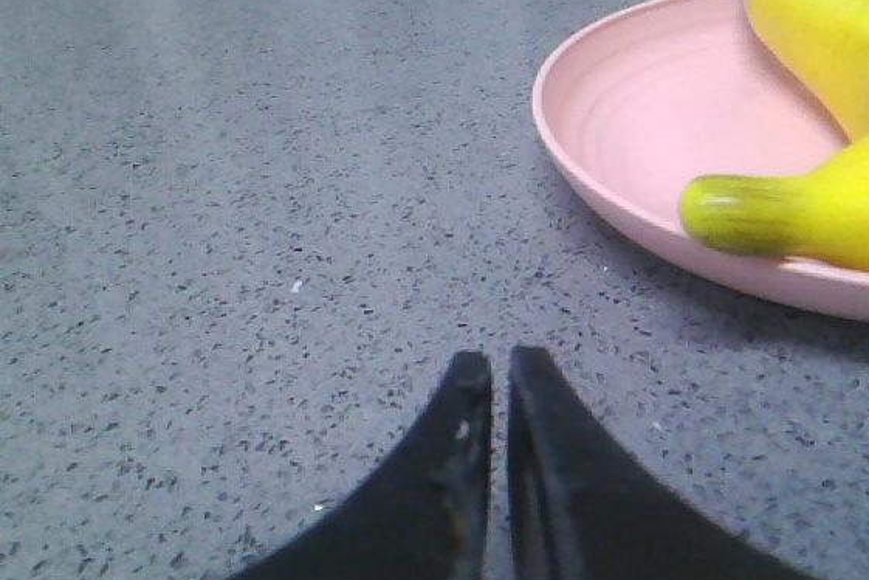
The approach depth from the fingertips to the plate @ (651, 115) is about 18.4 cm.
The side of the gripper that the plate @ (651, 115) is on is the right.
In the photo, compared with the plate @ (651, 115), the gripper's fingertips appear lower.
